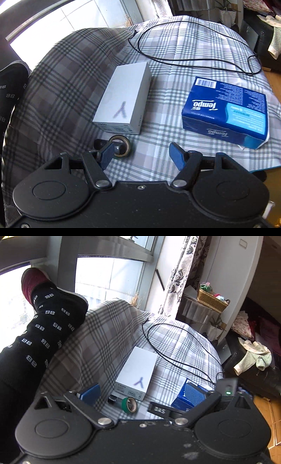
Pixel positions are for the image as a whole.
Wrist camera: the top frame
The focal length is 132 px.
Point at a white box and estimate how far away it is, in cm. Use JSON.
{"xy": [125, 100], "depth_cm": 27.2}
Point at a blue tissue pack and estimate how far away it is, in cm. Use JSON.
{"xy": [226, 112], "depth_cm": 17.7}
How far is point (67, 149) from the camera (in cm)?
24.9
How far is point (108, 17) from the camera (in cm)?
104.2
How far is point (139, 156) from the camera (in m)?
0.254
